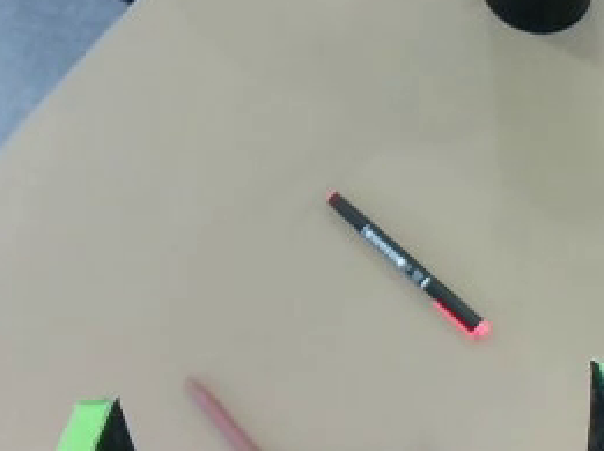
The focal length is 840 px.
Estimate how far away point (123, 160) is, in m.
0.577
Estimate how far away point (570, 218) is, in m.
0.543
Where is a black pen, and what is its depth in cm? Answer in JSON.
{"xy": [394, 253], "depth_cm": 53.2}
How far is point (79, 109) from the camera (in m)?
0.595
